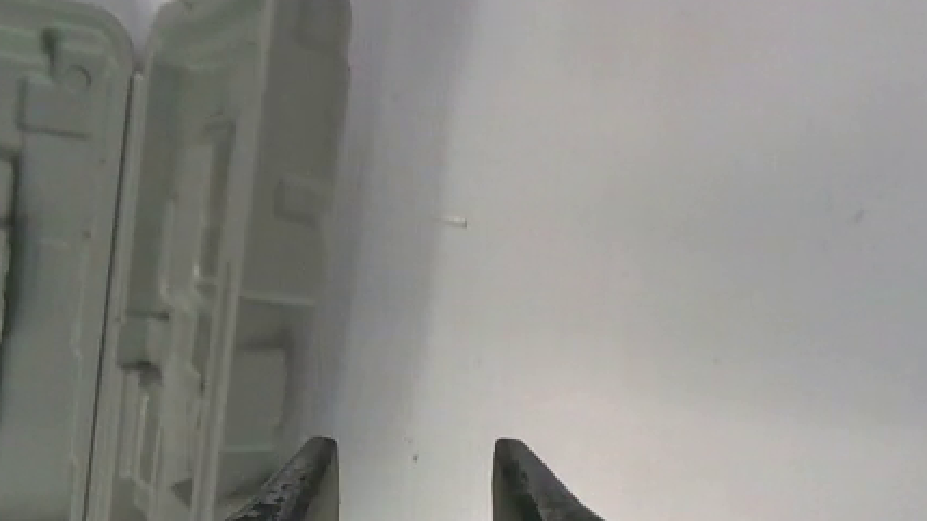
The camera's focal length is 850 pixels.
Left or right of the gripper: the case?
left
If the hand keeps moving straight where it points, how far until the fingertips are level with the case? In millimeters, please. Number only.
129
